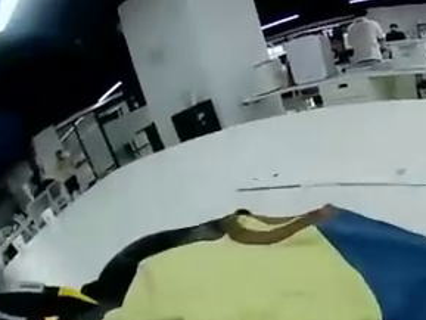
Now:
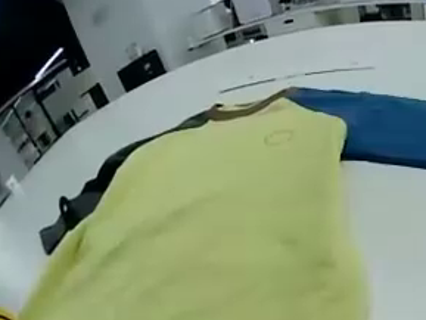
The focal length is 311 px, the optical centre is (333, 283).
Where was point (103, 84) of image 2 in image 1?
[158, 126]
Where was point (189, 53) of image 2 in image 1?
[244, 108]
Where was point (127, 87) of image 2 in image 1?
[180, 136]
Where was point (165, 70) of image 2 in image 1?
[219, 124]
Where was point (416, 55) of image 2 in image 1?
out of view
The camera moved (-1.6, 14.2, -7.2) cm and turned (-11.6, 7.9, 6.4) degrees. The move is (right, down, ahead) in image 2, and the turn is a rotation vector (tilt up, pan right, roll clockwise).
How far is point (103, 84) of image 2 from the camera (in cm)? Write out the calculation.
Same point in image 1: (158, 126)
Lens distortion: too large to triangulate
Depth by eye ≈ 201.8 cm
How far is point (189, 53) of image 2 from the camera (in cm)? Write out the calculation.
Same point in image 1: (244, 108)
Lens distortion: too large to triangulate
Depth by eye ≈ 200.2 cm
